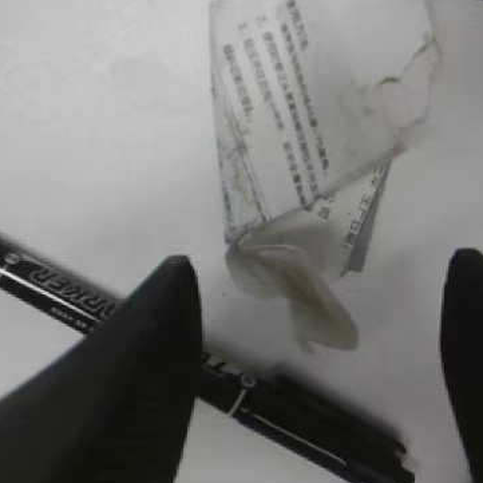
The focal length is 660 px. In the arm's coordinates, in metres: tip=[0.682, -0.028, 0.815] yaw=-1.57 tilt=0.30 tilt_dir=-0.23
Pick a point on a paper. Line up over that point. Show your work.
Paper: at (307, 151)
Where the gripper would land: (309, 244)
Gap right in the image ≈ -0.001 m
Gap up in the image ≈ 0.026 m
Image right, in the arm's axes = (cos(yaw), sin(yaw)) = (cos(-1.57), sin(-1.57)) = (0.001, -1.000)
Image up, in the arm's axes = (-sin(yaw), cos(yaw)) = (1.000, 0.001)
Move = gap right · image right + gap up · image up = -0.001 · (0.001, -1.000) + 0.026 · (1.000, 0.001) = (0.026, 0.001) m
Target = tip + move = (0.682, -0.028) + (0.026, 0.001) = (0.708, -0.027) m
Distance to move = √(0.026² + 0.001²) = 0.026 m
Already lined up (within 0.02 m)? 0.026 ≥ 0.02, so no
